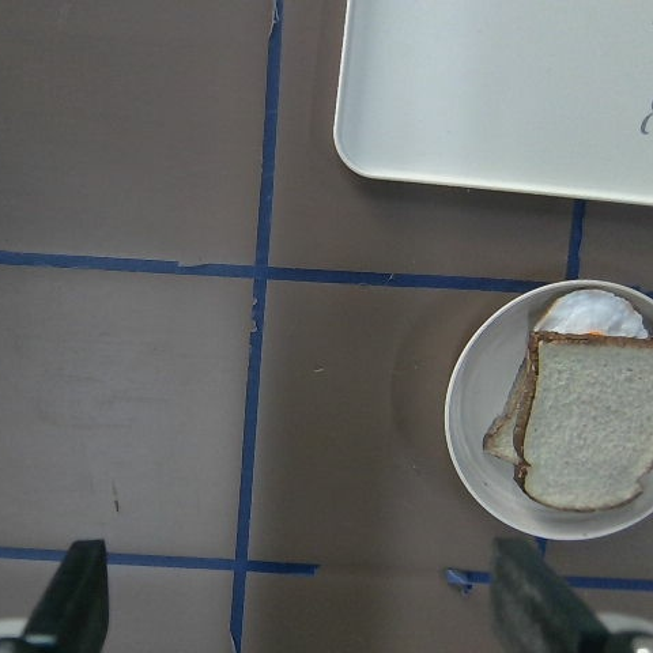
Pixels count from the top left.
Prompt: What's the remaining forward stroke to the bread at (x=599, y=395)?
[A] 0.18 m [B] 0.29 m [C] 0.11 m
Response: B

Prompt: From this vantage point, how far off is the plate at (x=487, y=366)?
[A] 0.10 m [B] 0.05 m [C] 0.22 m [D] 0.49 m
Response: D

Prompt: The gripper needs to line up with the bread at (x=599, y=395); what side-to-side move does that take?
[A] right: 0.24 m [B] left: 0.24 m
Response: A

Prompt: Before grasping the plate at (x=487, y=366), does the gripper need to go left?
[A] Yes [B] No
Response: B

